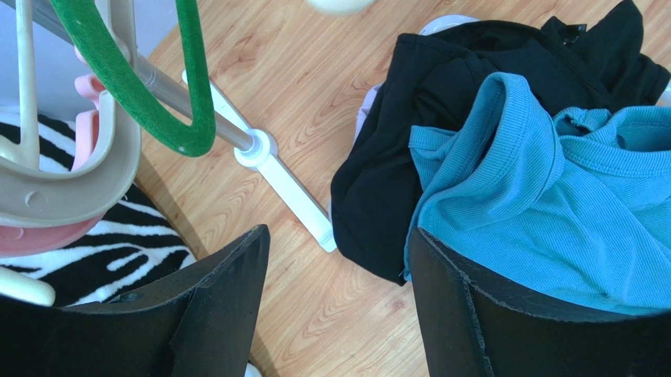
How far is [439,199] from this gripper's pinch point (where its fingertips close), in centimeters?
14.5

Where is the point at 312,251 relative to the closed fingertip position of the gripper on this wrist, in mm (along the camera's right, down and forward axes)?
(-38, 63, 320)

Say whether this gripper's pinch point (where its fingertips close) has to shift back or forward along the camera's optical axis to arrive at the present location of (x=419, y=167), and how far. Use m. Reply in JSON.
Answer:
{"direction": "forward", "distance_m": 0.144}

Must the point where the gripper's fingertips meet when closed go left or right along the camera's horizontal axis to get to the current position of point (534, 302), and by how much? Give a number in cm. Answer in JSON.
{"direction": "right", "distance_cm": 4.1}

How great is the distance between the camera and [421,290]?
12.3cm

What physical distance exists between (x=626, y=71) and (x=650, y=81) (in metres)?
0.023

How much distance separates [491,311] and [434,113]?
263mm

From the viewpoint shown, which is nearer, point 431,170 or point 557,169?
point 557,169

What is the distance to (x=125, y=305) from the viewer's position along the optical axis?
6.4 cm

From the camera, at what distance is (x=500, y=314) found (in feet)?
0.210

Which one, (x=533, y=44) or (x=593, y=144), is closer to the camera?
(x=593, y=144)

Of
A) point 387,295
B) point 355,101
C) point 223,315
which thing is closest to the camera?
point 223,315

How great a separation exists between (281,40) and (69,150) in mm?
336

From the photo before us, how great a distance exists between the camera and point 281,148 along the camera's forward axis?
0.504 meters

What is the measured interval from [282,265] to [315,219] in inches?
3.40

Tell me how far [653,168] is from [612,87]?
0.089 m

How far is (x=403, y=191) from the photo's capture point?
0.313m

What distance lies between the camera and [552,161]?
0.231 m

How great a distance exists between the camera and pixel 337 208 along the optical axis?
1.088 ft

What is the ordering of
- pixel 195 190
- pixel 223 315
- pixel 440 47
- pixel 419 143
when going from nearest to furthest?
pixel 223 315
pixel 419 143
pixel 440 47
pixel 195 190

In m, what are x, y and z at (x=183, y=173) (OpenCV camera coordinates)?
(-0.252, -0.029, 0.544)

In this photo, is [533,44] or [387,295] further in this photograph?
[387,295]

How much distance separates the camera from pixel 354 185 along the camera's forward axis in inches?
12.57

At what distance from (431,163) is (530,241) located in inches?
3.83

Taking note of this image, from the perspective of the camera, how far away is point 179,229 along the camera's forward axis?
0.532 meters

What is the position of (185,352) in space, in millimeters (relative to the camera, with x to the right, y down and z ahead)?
(-32, 33, 69)

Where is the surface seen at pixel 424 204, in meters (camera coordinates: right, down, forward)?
(0.068, 0.011, 0.278)
